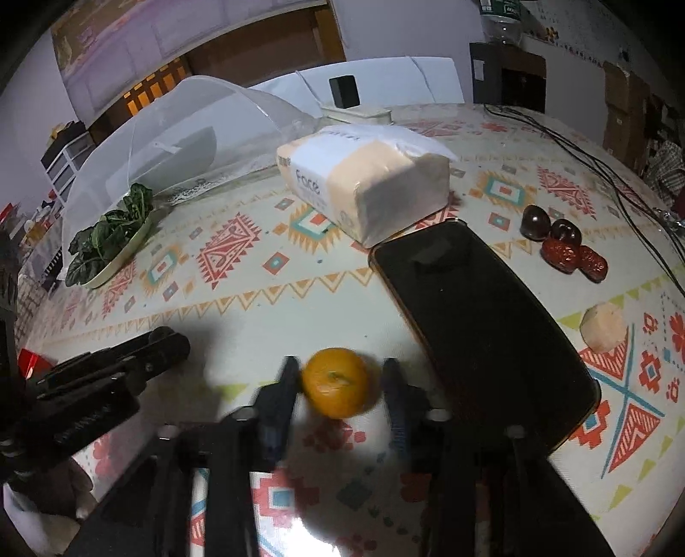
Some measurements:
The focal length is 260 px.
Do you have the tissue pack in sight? yes
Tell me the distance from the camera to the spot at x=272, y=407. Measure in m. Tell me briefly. About 0.081 m.
